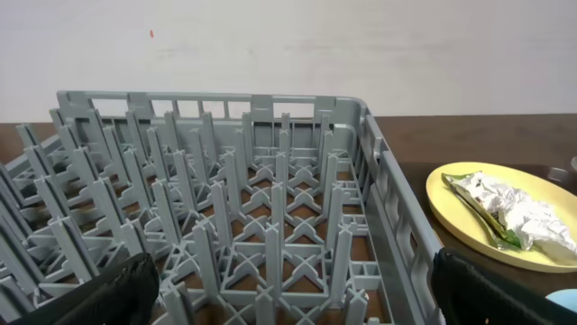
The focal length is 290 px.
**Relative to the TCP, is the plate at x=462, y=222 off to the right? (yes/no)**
yes

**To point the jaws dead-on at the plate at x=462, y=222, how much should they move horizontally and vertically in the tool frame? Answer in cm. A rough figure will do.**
20 cm right, 14 cm down

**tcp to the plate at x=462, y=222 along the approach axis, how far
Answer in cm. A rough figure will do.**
approx. 20 cm

